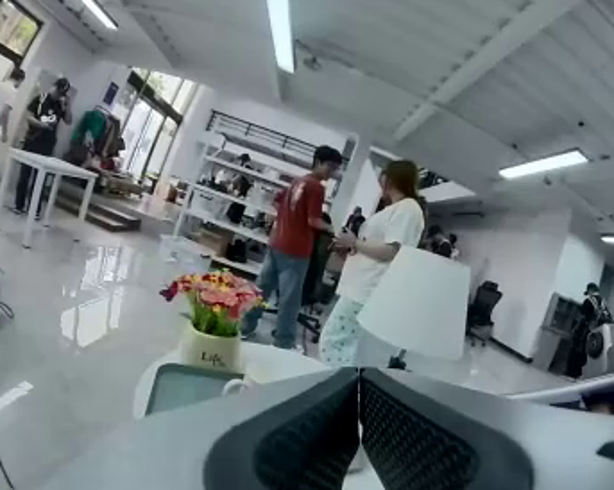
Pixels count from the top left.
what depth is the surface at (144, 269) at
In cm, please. It's roughly 273 centimetres from the lens.
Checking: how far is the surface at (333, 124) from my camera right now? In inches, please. Maybe 156 inches.
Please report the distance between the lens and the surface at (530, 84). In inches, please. Depth: 66 inches.
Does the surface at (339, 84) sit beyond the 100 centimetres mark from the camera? Yep.
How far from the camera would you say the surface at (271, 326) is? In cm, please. I'd estimate 242 centimetres.
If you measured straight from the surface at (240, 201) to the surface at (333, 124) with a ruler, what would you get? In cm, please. I'd say 185 centimetres.
